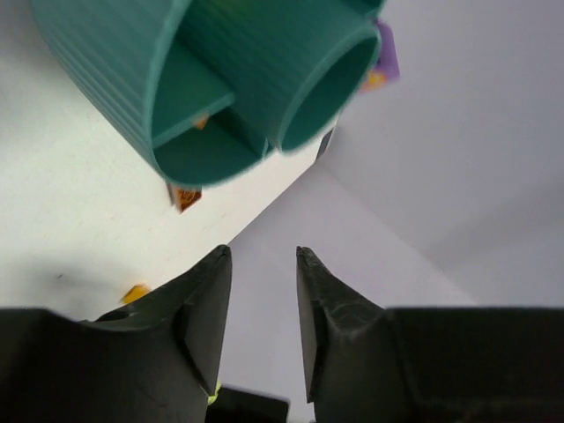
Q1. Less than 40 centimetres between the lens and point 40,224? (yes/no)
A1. yes

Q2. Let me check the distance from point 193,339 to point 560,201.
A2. 52.3 centimetres

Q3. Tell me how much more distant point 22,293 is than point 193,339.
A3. 20.7 centimetres

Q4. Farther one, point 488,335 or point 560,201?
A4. point 560,201

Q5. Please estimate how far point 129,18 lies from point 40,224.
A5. 21.4 centimetres

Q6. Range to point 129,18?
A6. 9.5 centimetres

